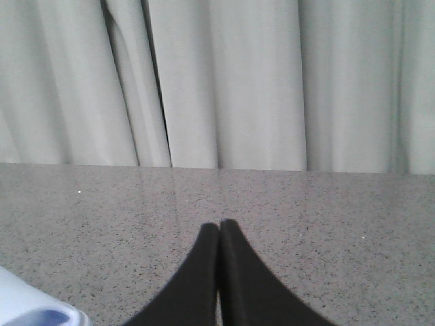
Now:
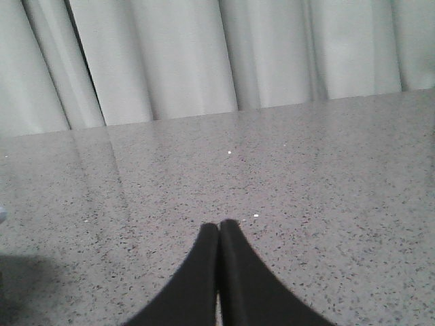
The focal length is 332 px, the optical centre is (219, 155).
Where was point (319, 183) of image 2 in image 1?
[407, 309]
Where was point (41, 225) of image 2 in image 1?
[110, 300]
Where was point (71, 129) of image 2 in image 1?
[139, 165]
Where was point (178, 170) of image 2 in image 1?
hidden
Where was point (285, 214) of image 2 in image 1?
out of view
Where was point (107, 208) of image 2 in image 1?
hidden
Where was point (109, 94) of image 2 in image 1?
[179, 138]
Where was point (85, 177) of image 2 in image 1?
[153, 238]
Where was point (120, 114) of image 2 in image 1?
[187, 158]
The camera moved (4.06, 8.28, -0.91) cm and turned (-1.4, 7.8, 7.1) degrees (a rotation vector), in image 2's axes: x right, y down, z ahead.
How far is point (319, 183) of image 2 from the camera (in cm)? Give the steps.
Match in image 1: (407, 309)
Lens distortion: small
With the camera's turn undone = (407, 309) rotated by (1.4, -7.8, -7.1) degrees = (365, 270)
Parallax in y = 270 − 183 = 87 px
Pixels from centre = 270 − 155 = 115 px
Depth = (focal length × move down − pixels from centre × move ahead) / parallax = (332 × 8.28 − 115 × (-0.91)) / 87 = (2748.96 − (-104.65)) / 87 = 2853.61 / 87 = 32.8 cm
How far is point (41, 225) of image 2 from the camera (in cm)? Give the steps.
Match in image 1: (110, 300)
Lens distortion: small
With the camera's turn undone = (110, 300) rotated by (1.4, -7.8, -7.1) degrees = (79, 313)
Parallax in y = 313 − 225 = 88 px
Pixels from centre = 313 − 155 = 158 px
Depth = (focal length × move down − pixels from centre × move ahead) / parallax = (332 × 8.28 − 158 × (-0.91)) / 88 = (2748.96 − (-143.78)) / 88 = 2892.74 / 88 = 32.9 cm
